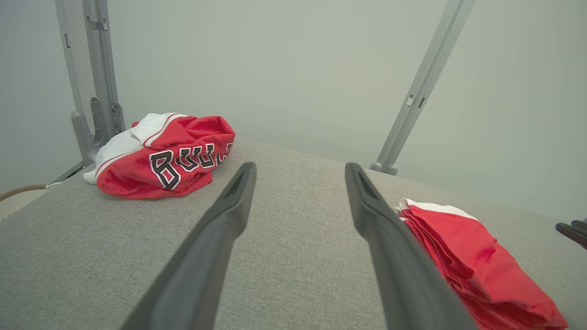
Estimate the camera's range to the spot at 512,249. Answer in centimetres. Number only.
33.8
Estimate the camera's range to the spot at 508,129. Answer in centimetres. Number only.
69.6
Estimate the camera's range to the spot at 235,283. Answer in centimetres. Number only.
21.4
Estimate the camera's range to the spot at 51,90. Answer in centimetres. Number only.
49.5
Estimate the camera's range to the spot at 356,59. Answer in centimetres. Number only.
62.3
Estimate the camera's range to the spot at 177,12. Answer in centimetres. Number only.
57.5
